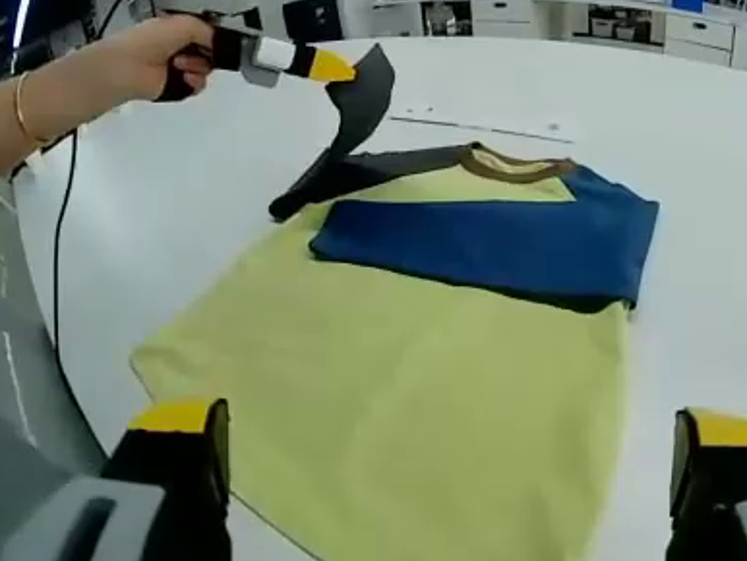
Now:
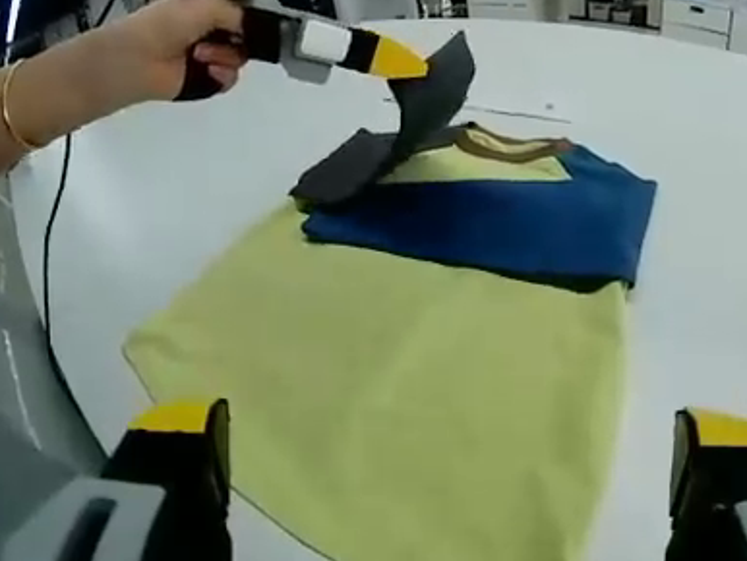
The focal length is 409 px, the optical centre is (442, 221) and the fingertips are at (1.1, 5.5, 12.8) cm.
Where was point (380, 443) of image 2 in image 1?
[384, 457]
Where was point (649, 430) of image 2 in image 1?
[648, 446]
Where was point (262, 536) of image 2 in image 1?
[266, 546]
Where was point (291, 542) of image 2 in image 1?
[296, 552]
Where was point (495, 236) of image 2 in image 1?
[499, 256]
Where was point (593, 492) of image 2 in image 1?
[593, 506]
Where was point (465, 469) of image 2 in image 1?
[468, 483]
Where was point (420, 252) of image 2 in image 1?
[425, 271]
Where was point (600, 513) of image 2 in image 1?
[601, 527]
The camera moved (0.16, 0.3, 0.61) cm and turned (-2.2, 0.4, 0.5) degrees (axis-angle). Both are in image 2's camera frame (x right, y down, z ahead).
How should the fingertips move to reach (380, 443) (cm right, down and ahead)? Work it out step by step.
Same point in image 1: (384, 457)
Lens distortion: too large to triangulate
Depth by eye ≈ 20.6 cm
Right of the camera ≈ -3.6 cm
Down from the camera ≈ 12.7 cm
Offset = (right, down, depth) - fingertips = (-3.6, 12.7, 20.6) - (1.1, 5.5, 12.8) = (-4.7, 7.2, 7.8) cm
If I closed now, would that point be between the fingertips? no
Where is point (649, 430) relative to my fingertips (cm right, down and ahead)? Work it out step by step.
Same point in image 1: (648, 446)
Lens distortion: too large to triangulate
Depth by eye ≈ 19.0 cm
Right of the camera ≈ 11.8 cm
Down from the camera ≈ 12.0 cm
Offset = (right, down, depth) - fingertips = (11.8, 12.0, 19.0) - (1.1, 5.5, 12.8) = (10.7, 6.5, 6.2) cm
If I closed now, would that point be between the fingertips? no
